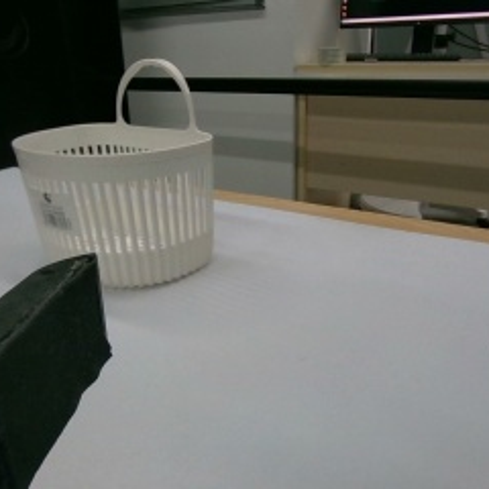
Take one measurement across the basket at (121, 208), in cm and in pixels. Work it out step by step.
True size ≈ 14.3 cm
Edge pixels: (38, 227), (211, 144)
Apparent size = √((211 − 38)² + (227 − 144)²) = 192 px
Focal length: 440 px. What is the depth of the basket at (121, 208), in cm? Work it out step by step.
Depth = focal length × true size / apparent size = 440 × 14.3 / 192 = 32.8 cm
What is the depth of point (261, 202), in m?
0.561
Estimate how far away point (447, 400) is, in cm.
21.7
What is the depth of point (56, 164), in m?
0.288
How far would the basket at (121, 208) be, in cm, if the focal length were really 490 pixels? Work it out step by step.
Depth = focal length × true size / apparent size = 490 × 14.3 / 192 = 36.5 cm
